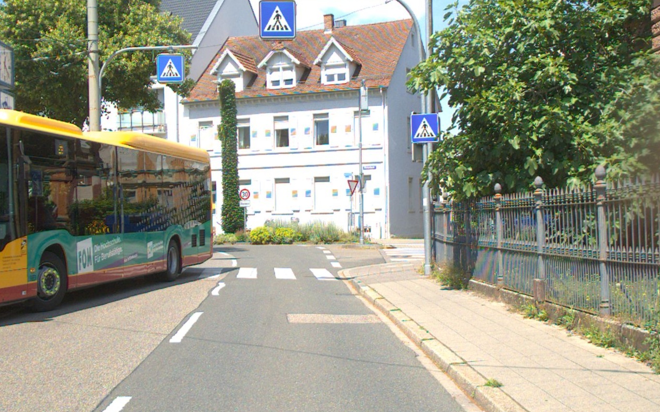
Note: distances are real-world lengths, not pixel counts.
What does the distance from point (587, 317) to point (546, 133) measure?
4.70m

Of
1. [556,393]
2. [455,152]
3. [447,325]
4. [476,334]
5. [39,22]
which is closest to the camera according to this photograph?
[556,393]

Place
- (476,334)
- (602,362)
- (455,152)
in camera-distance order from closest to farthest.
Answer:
1. (602,362)
2. (476,334)
3. (455,152)

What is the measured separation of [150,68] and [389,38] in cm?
2537

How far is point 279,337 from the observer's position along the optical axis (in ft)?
34.0

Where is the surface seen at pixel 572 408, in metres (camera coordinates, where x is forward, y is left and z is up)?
(6.06, -1.74, -1.39)

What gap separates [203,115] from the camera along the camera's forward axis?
52.6 metres

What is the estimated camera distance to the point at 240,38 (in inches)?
2363

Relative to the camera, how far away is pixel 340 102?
49453 millimetres

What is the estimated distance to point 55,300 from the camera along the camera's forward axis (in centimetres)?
1344

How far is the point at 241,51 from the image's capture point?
56.5 m

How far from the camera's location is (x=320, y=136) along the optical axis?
5256 centimetres

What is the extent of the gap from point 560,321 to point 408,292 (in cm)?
531

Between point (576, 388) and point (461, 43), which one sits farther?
point (461, 43)

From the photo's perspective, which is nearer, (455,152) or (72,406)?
(72,406)

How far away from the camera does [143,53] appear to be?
29164 mm

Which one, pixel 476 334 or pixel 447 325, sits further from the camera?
pixel 447 325

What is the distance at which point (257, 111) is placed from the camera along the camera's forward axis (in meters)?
51.3

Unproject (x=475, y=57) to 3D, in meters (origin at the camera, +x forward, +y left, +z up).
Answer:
(13.83, -2.38, 2.33)

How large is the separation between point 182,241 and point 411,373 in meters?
12.4

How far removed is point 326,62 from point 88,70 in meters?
23.5

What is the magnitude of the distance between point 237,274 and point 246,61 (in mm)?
33798

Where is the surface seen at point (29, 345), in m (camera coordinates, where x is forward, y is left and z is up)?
(9.54, 3.46, -1.54)
